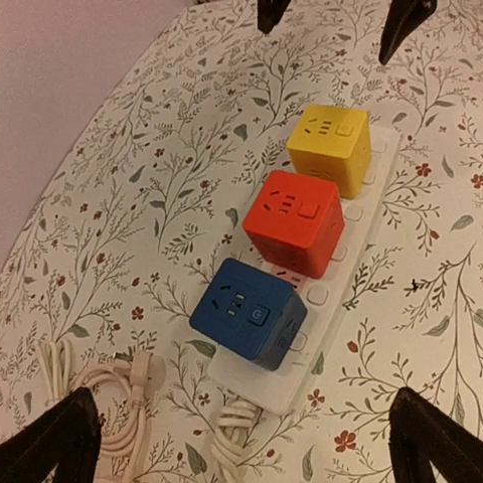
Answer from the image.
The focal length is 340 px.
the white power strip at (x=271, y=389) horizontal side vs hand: right
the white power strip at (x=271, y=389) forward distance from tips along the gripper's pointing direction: 0.117 m
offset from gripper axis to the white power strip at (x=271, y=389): right 0.022 m, down 0.130 m
